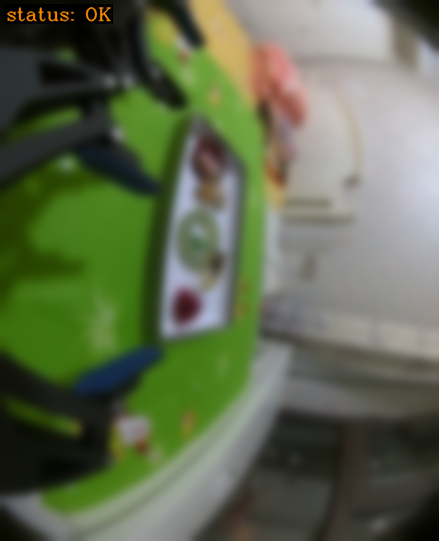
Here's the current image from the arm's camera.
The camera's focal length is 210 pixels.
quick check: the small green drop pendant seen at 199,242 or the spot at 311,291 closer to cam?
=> small green drop pendant seen at 199,242
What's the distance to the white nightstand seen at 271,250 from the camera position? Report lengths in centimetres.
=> 119.5
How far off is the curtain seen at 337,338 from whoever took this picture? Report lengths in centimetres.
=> 78.4
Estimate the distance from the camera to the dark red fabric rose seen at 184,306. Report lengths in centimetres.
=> 25.4
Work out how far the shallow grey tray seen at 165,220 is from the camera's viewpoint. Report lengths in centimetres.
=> 21.1
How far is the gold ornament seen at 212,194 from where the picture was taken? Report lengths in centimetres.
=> 28.8
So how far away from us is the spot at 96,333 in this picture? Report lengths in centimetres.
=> 16.8
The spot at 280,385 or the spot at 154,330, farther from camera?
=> spot at 280,385
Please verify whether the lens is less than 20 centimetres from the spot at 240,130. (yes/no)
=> no
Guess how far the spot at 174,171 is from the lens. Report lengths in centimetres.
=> 21.4
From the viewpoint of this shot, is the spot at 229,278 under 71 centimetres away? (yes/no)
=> yes
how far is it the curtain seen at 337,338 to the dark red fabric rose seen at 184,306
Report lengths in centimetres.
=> 82.5
